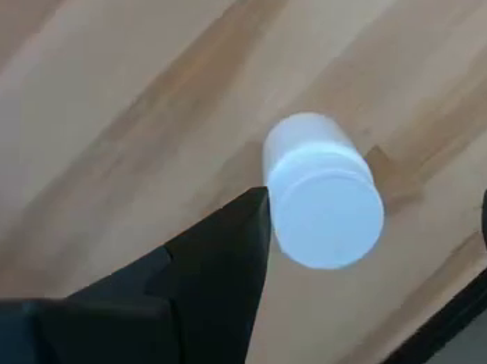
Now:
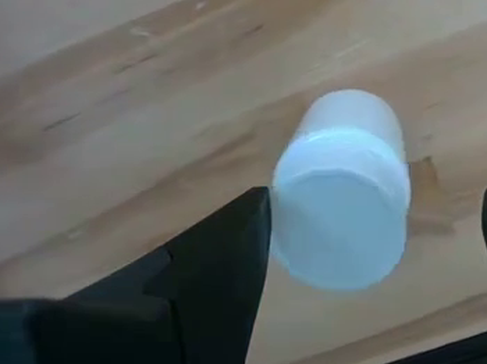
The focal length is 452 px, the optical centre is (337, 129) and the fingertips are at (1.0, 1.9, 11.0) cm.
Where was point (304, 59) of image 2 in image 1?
[243, 110]
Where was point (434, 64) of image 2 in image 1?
[347, 72]
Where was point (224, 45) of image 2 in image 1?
[176, 125]
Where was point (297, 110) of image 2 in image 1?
[255, 151]
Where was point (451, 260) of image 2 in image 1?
[427, 221]
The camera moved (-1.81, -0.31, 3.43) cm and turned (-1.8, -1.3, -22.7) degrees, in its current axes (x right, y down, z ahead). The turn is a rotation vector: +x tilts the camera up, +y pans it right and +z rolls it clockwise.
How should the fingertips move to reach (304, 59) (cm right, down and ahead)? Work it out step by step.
Match in image 1: (243, 110)
Lens distortion: small
Without the rotation = (243, 110) rotated by (1.8, 1.3, 22.7) degrees = (270, 63)
Parallax in x = 270 - 304 = -34 px
Pixels from centre = 270 - 337 = -67 px
Depth = (focal length * move right - pixels from centre * move ahead) / parallax = (452 * (-1.81) - (-67) * 3.43) / (-34) = (-818.12 - (-229.81)) / (-34) = -588.31 / (-34) = 17.3 cm
Right of the camera = (x - centre x) * depth / focal length = (304 - 337) * 17.3 / 452 = -1.3 cm
Down from the camera = (y - centre y) * depth / focal length = (59 - 129) * 17.3 / 452 = -2.7 cm
Offset = (right, down, depth) - fingertips = (-1.3, -2.7, 17.3) - (1.0, 1.9, 11.0) = (-2.3, -4.6, 6.3) cm
Would closing now pinch that exact spot? no
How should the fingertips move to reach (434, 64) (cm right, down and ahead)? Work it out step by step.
Match in image 1: (347, 72)
Lens distortion: small
Without the rotation = (347, 72) rotated by (1.8, 1.3, 22.7) degrees = (381, 68)
Parallax in x = 381 - 434 = -53 px
Pixels from centre = 381 - 337 = 44 px
Depth = (focal length * move right - pixels from centre * move ahead) / parallax = (452 * (-1.81) - 44 * 3.43) / (-53) = (-818.12 - 150.92) / (-53) = -969.04 / (-53) = 18.3 cm
Right of the camera = (x - centre x) * depth / focal length = (434 - 337) * 18.3 / 452 = 3.9 cm
Down from the camera = (y - centre y) * depth / focal length = (64 - 129) * 18.3 / 452 = -2.6 cm
Offset = (right, down, depth) - fingertips = (3.9, -2.6, 18.3) - (1.0, 1.9, 11.0) = (2.9, -4.5, 7.3) cm
Would closing now pinch that exact spot? no
